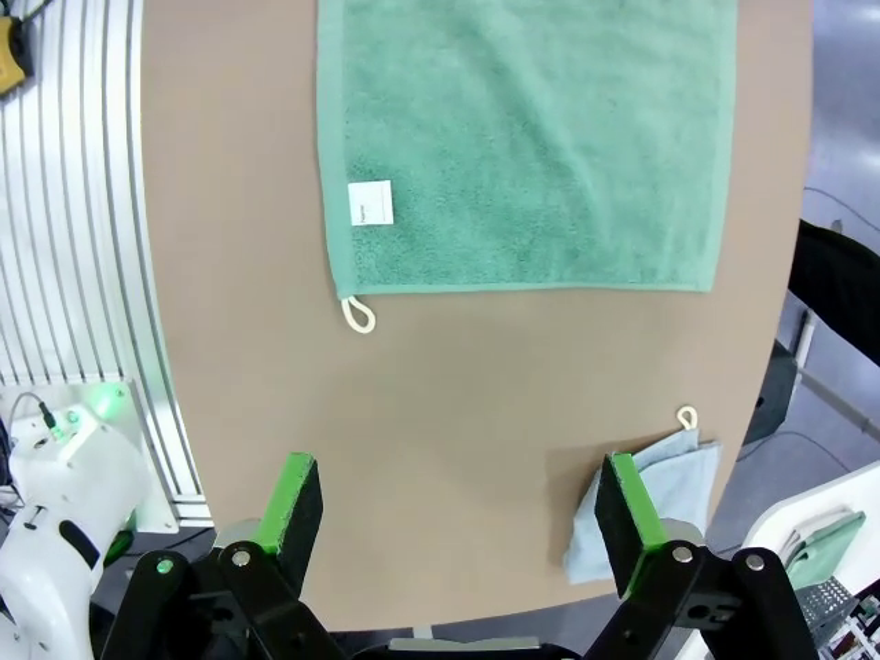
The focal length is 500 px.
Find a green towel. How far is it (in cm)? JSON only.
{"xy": [530, 138], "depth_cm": 34.3}
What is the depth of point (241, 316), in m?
0.365
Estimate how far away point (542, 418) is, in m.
0.448
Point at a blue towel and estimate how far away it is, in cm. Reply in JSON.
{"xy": [674, 468], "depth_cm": 48.8}
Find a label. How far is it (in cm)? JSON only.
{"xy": [370, 205], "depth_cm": 34.7}
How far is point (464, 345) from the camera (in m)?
0.406
